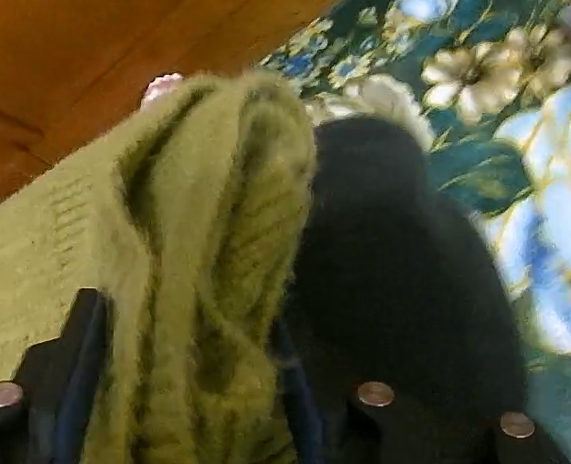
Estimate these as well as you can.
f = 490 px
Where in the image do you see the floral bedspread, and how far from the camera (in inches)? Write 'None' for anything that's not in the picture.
545,123, 13.7 inches
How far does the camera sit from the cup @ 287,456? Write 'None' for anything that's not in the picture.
None
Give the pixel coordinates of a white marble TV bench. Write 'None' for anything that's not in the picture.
None
